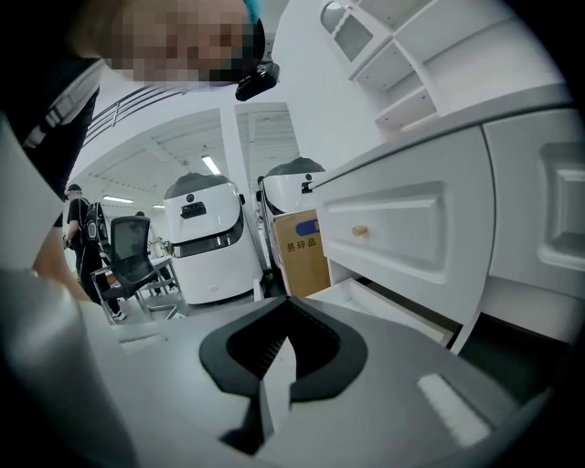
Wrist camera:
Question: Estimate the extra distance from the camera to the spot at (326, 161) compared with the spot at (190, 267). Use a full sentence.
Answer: Behind the spot at (190, 267), at a greater camera distance, sits the spot at (326, 161), by 0.47 m.

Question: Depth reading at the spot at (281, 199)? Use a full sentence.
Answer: The spot at (281, 199) has a depth from the camera of 0.98 m.

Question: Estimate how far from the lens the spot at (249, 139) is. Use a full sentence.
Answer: The camera sees the spot at (249, 139) at a depth of 2.52 m.

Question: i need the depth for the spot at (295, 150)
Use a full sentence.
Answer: The range from the camera to the spot at (295, 150) is 3.58 m.

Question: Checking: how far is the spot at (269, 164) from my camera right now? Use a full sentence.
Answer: The camera sees the spot at (269, 164) at a depth of 3.90 m.

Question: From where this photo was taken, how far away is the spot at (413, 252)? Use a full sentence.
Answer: From where the picture was taken, the spot at (413, 252) is about 0.15 m away.

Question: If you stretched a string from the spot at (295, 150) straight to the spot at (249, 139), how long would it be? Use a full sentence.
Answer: The spot at (249, 139) lies at a distance from the spot at (295, 150) of about 1.51 m.

